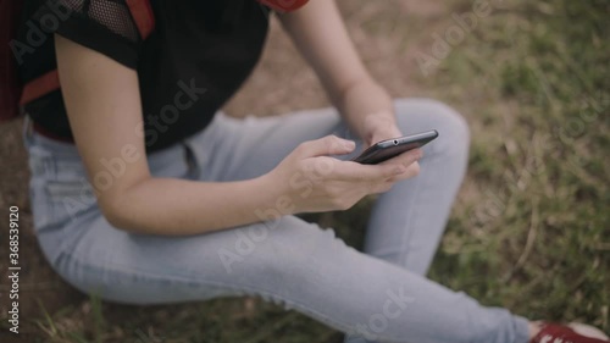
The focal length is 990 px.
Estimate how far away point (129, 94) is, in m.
1.145
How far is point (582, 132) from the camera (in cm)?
171.6
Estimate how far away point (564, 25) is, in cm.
186.0
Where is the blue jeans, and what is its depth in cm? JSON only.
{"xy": [278, 242], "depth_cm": 125.3}
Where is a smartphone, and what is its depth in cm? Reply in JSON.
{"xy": [394, 148], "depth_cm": 113.5}
